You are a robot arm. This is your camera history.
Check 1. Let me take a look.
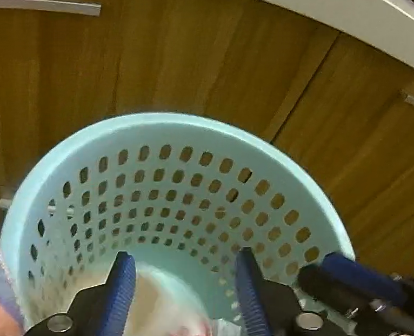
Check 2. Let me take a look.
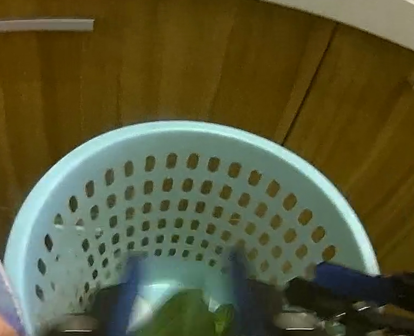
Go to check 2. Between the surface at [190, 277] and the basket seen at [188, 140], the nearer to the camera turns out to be the basket seen at [188, 140].
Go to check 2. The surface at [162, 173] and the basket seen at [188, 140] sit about 4.4cm from each other.
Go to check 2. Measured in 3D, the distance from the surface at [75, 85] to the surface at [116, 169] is 10.6cm.
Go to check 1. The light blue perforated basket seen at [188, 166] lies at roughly 33.1cm from the camera.
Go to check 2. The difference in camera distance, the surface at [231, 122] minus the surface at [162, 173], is 6.0cm.
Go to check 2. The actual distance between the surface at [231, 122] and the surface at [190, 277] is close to 21.4cm.
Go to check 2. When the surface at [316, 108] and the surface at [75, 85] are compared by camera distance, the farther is the surface at [316, 108].
